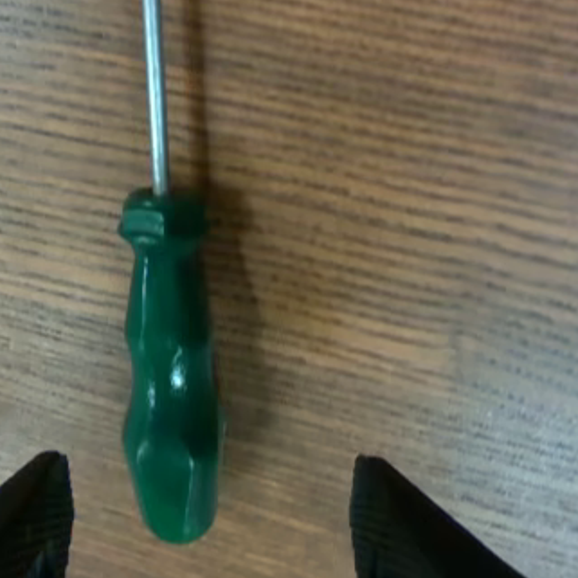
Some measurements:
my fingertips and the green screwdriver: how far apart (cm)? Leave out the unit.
1.5

